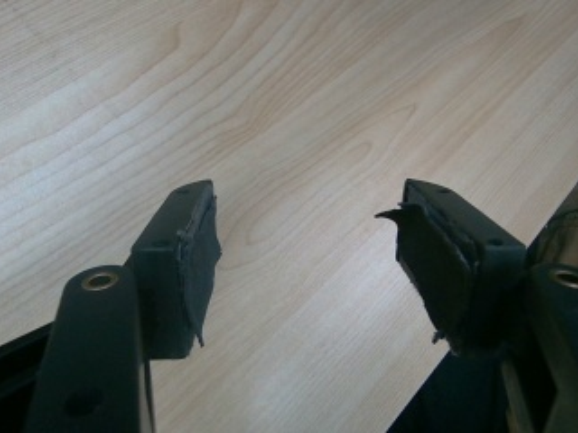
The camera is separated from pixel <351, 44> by 27.1cm.
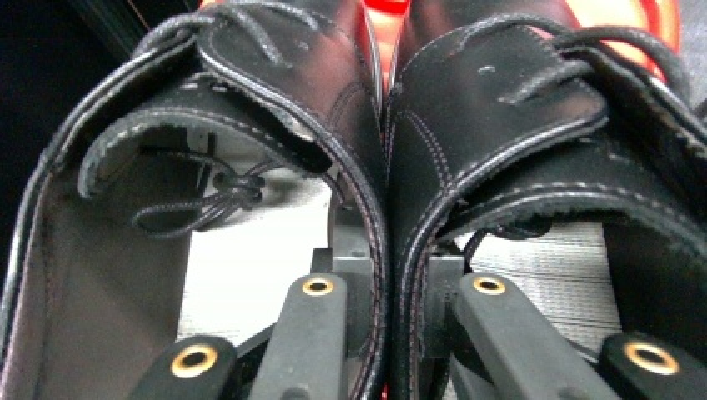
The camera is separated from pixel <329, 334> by 5.8cm.
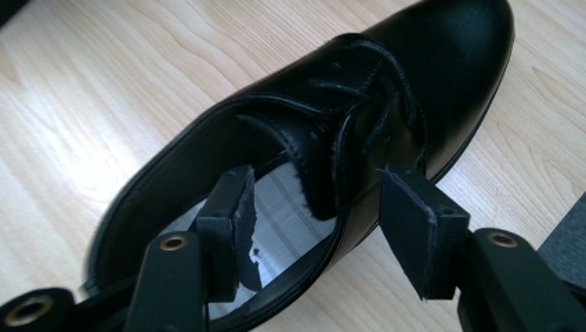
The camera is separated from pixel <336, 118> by 11.0cm.
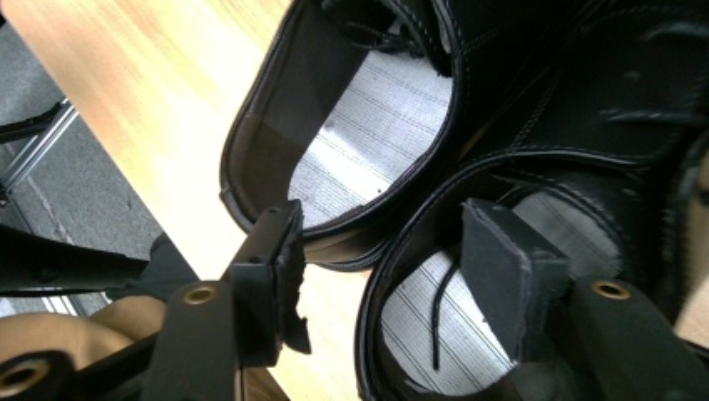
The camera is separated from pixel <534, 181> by 10.0cm.
